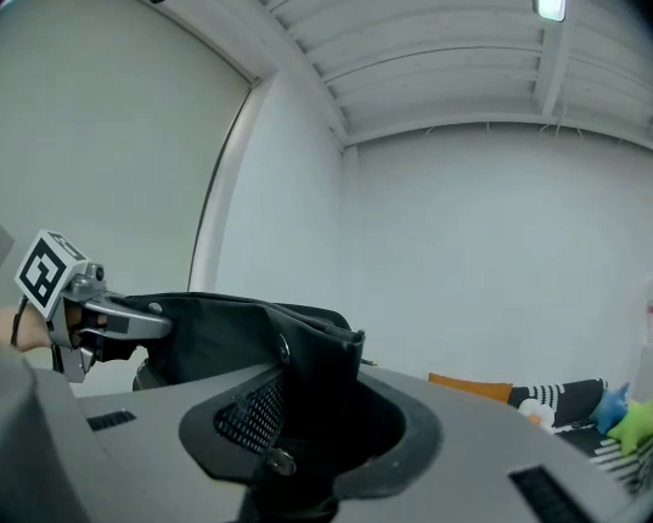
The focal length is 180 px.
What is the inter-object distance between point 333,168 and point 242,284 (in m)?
1.347

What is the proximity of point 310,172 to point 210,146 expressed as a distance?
0.660 meters

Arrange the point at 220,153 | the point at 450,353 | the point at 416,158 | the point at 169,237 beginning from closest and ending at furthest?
1. the point at 169,237
2. the point at 220,153
3. the point at 450,353
4. the point at 416,158

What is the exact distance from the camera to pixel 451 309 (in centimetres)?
114.2

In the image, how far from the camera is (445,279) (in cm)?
120.7

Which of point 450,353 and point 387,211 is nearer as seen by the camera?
point 450,353

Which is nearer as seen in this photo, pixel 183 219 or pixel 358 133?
pixel 183 219

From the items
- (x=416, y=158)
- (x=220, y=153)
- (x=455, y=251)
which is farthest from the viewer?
(x=416, y=158)

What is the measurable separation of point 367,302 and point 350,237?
1.862 ft

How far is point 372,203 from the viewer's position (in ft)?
5.218

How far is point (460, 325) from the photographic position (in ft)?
3.565

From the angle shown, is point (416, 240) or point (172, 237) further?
point (416, 240)

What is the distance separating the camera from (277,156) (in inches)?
35.65

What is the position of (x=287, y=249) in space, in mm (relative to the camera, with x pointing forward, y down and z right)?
(967, -63, -208)

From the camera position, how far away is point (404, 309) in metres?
1.292

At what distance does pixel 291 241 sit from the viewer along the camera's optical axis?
999mm

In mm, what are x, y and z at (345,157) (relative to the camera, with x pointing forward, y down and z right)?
(1756, -1068, 209)

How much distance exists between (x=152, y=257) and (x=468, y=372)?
1.871m

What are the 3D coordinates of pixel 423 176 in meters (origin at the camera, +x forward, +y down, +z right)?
(1.429, -0.730, 0.843)

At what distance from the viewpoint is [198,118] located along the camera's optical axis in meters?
0.676

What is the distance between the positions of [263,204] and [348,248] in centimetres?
92.3

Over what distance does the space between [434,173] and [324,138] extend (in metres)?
0.990

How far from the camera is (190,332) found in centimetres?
14.4
